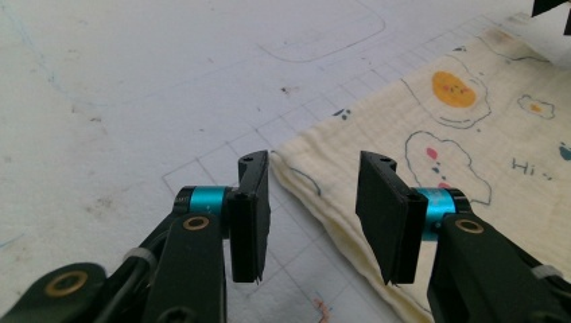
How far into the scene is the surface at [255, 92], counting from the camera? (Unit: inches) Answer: 7.7
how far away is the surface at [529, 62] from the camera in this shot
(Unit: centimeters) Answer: 28.0
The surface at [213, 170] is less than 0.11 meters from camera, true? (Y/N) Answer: N
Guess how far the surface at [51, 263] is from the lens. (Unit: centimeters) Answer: 11.5
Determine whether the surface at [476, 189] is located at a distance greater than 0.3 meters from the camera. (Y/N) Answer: N
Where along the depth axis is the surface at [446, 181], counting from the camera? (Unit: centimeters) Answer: 17.8
